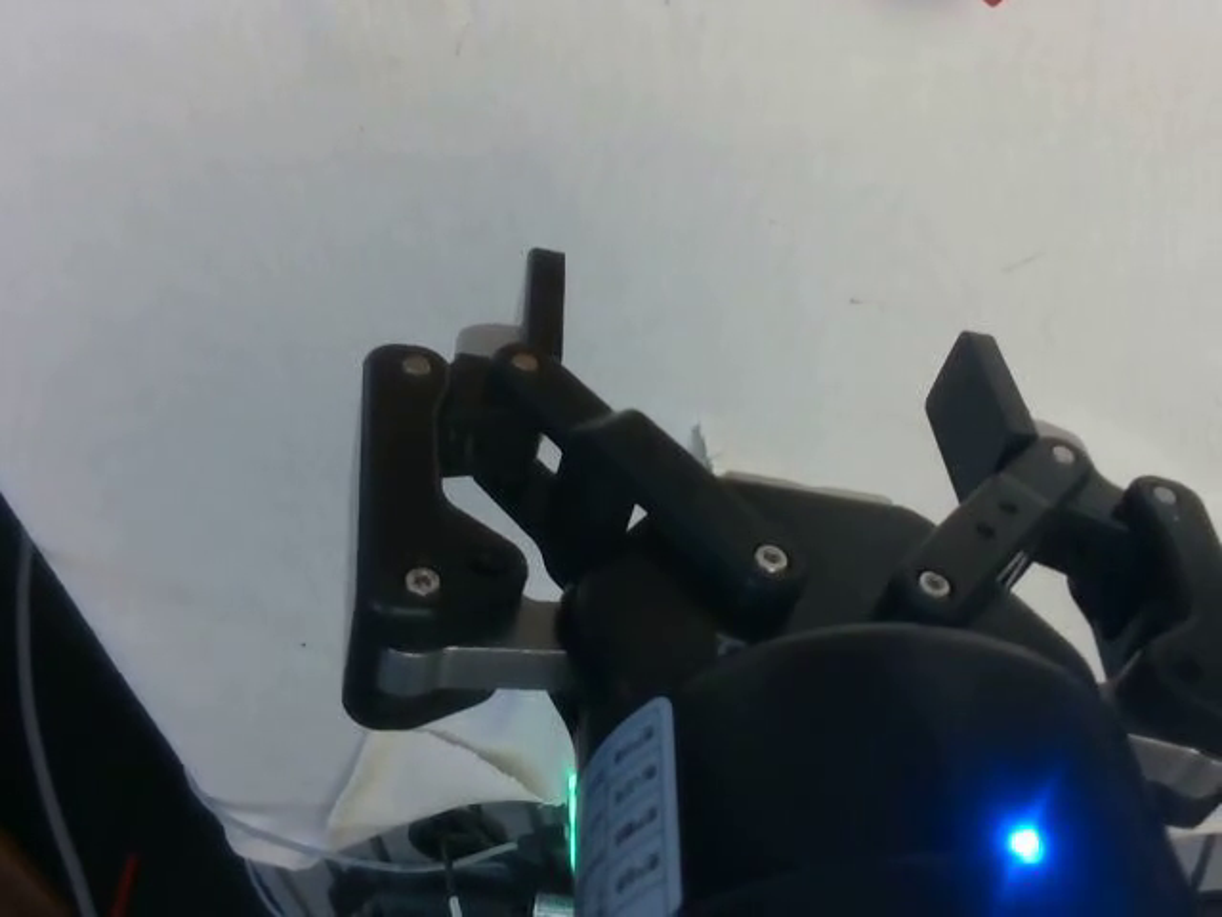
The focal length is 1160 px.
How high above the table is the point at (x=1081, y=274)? 0.000 m
